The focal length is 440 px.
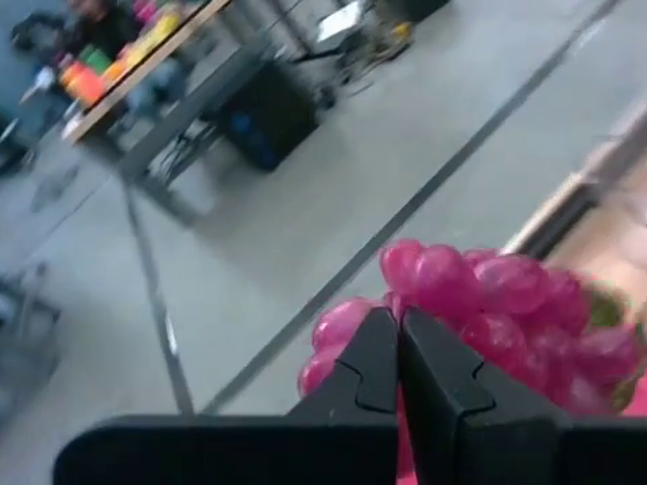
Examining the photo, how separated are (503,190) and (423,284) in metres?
1.598

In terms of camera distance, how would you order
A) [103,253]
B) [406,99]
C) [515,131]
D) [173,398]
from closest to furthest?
[515,131] < [173,398] < [406,99] < [103,253]

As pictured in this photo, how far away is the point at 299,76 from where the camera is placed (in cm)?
273.8

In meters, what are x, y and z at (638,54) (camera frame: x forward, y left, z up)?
(1.580, -1.212, 0.726)

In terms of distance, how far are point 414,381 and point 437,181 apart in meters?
1.821

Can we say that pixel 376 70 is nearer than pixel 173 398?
No

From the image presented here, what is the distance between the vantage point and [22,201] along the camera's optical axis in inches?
178.40

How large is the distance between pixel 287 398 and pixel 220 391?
1.232 feet

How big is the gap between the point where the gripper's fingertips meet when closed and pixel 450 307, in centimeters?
1.9

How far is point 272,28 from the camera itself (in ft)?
10.952

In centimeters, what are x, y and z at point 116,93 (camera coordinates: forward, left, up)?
(245.0, 111.3, 80.5)

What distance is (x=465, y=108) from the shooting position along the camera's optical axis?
6.594 ft

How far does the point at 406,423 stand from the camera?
0.090m

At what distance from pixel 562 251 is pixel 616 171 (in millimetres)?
93

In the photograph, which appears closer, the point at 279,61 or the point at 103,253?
the point at 279,61

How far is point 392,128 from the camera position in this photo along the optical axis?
2.258 meters

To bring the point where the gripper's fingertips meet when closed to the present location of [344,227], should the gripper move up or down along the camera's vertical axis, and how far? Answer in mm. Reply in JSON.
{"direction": "up", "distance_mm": 90}

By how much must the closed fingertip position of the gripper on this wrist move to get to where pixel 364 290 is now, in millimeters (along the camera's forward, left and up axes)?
(1571, -143, -165)

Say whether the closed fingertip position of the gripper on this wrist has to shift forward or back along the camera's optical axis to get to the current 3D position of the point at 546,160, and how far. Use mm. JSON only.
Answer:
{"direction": "forward", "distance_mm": 1424}

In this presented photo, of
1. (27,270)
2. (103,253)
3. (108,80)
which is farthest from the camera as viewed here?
(27,270)

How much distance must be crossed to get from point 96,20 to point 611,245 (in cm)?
380.2

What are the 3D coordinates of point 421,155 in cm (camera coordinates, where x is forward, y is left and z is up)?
(198.3, -45.2, 39.9)

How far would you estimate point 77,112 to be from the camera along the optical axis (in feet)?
8.273

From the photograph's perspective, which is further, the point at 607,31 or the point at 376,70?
the point at 376,70

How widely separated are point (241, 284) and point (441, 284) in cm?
212.2

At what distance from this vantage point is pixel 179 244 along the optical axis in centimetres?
284.9

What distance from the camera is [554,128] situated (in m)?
1.607
